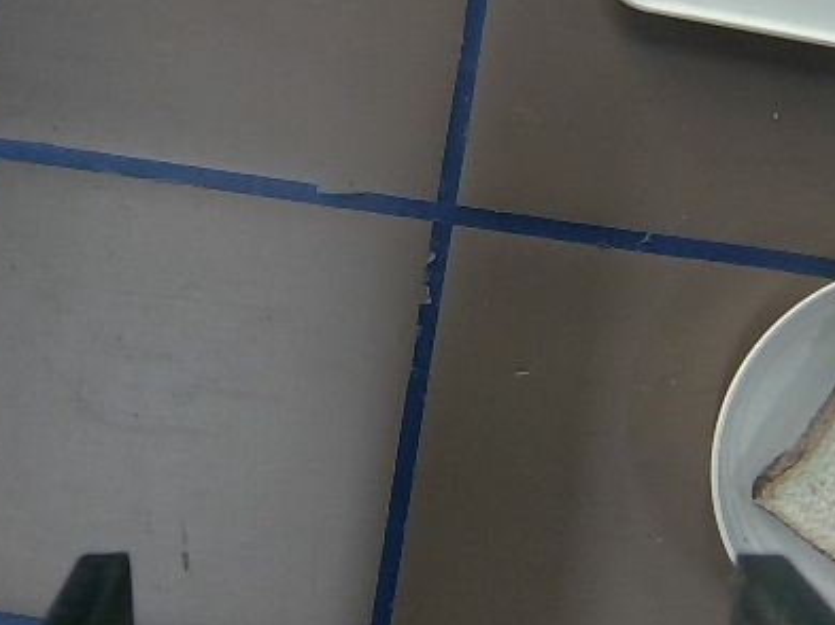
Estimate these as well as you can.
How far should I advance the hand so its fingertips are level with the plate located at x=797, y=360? Something like 12.7 inches.
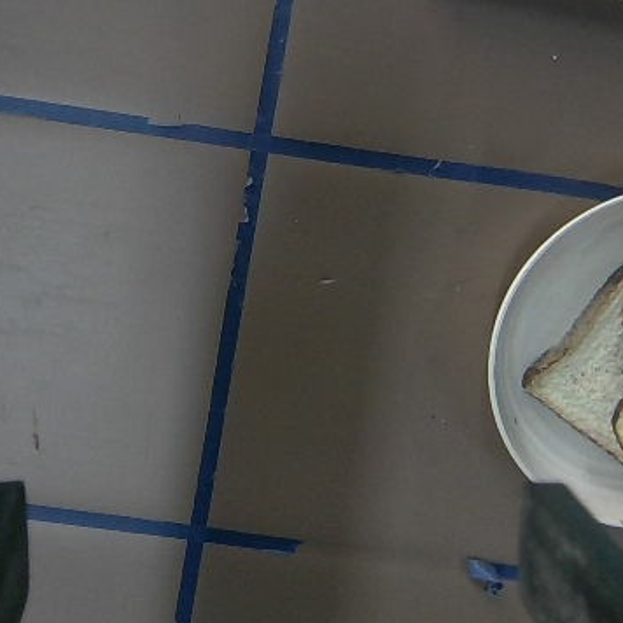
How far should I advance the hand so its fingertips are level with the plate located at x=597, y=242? Something like 12.0 inches.
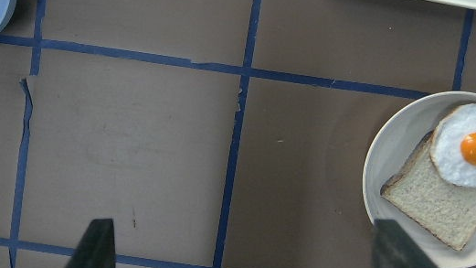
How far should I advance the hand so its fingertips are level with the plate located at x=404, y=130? Something like 12.5 inches.
